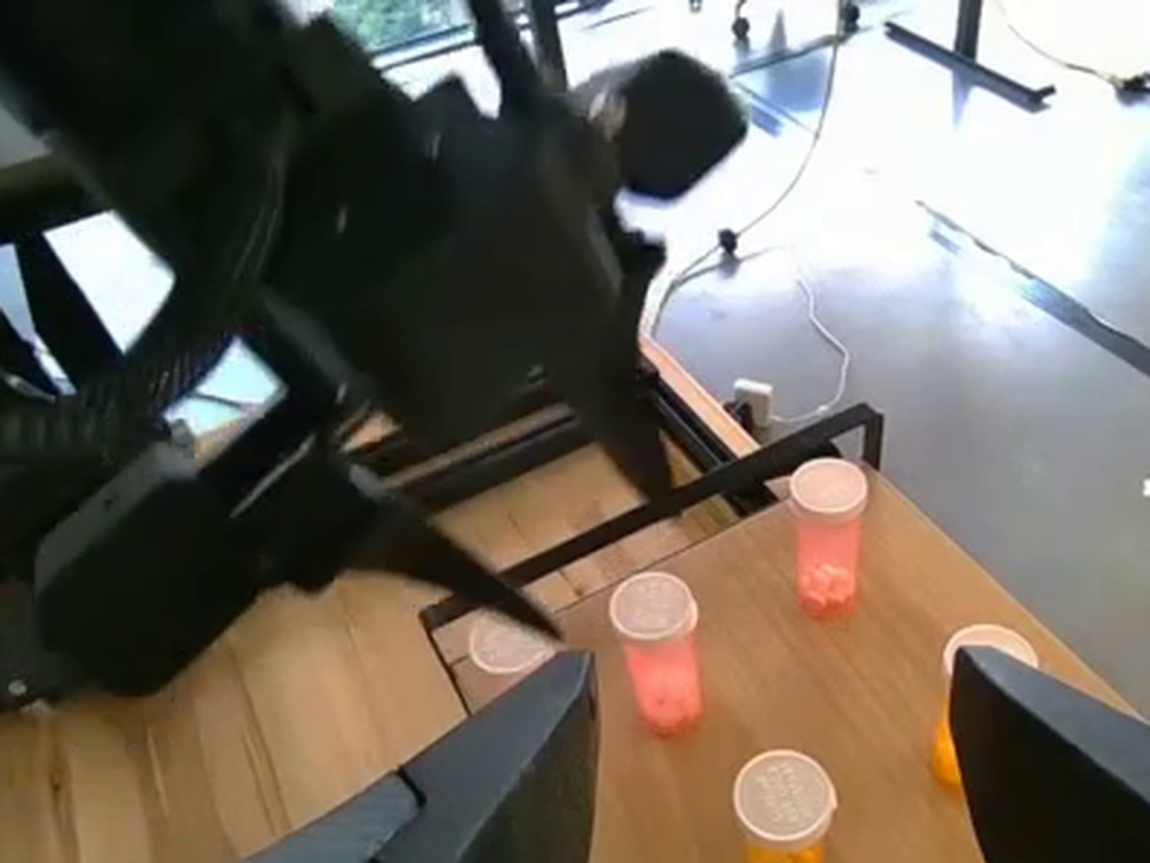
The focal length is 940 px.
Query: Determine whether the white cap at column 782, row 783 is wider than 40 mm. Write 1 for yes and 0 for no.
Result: 0
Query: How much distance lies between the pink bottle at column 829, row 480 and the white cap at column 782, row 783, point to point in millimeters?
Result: 115
